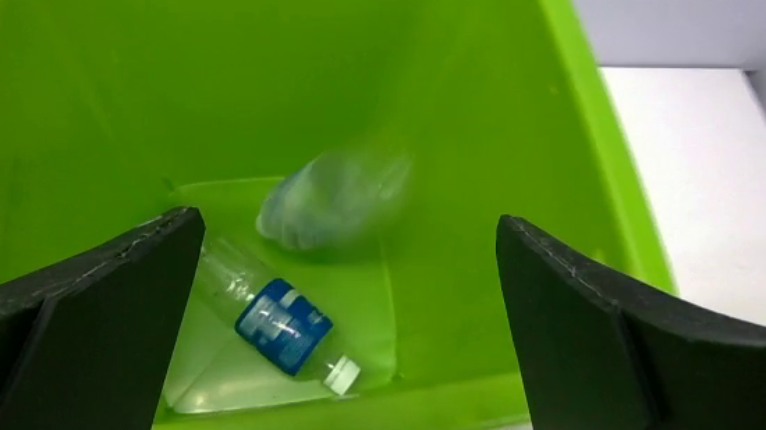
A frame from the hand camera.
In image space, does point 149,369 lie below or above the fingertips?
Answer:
below
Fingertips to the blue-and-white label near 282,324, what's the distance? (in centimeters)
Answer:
37 centimeters
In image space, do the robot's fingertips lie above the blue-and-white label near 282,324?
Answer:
yes
